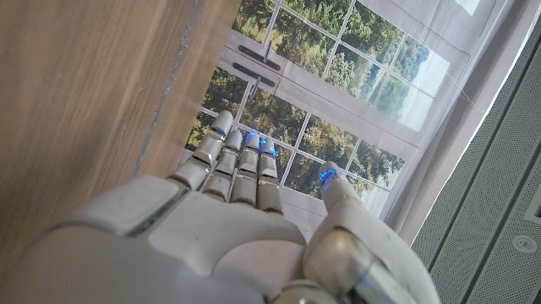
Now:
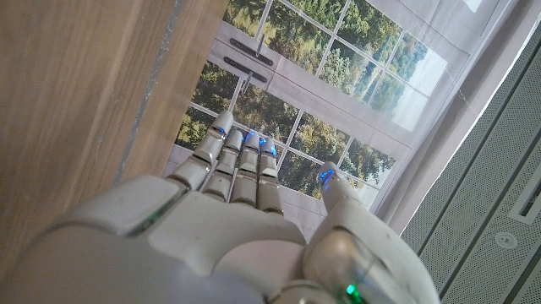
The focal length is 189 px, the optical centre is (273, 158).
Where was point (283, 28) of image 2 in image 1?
[289, 34]
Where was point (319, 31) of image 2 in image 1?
[324, 37]
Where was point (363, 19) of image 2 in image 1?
[365, 24]
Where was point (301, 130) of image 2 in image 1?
[309, 132]
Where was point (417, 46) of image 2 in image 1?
[419, 49]
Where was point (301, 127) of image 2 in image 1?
[309, 129]
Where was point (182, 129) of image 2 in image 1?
[192, 134]
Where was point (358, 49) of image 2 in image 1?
[362, 52]
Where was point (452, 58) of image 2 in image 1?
[454, 59]
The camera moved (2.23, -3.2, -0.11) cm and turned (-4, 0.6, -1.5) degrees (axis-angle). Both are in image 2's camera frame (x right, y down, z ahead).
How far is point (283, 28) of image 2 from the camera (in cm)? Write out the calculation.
Same point in image 1: (289, 34)
Lens distortion: small, but non-square pixels can throw off triangulation
Depth by eye ≈ 51.0 cm
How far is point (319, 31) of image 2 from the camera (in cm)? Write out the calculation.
Same point in image 1: (324, 37)
Lens distortion: small, but non-square pixels can throw off triangulation
Depth by eye ≈ 52.8 cm
